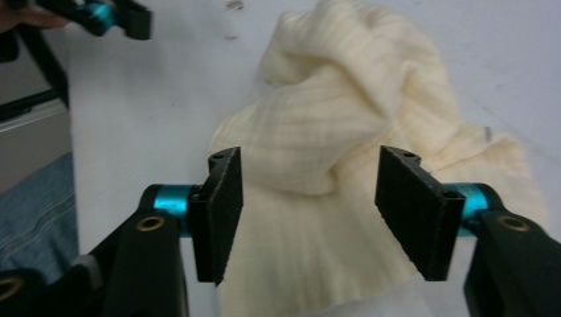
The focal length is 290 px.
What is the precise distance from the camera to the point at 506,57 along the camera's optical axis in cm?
20.8

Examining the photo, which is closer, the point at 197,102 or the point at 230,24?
the point at 197,102

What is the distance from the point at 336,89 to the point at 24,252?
296mm

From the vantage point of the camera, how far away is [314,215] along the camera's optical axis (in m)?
0.158

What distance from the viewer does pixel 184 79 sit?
235 millimetres

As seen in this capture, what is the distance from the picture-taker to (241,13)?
0.922 feet

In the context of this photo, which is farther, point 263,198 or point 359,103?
point 263,198

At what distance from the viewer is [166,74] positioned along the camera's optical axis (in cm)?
24.2

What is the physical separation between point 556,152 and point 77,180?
294mm

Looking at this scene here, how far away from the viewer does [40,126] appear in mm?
1107

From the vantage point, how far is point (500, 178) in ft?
0.516

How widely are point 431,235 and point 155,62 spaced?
256 mm

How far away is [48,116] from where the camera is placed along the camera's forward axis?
112.9cm

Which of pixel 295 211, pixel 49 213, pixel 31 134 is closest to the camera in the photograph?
pixel 295 211

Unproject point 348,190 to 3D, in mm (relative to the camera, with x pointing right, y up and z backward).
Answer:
(37, -18, -156)

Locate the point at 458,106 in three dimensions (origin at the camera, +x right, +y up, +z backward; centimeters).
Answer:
(11.7, 3.4, -18.8)

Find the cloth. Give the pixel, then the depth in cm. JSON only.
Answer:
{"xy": [344, 132], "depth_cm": 14.0}
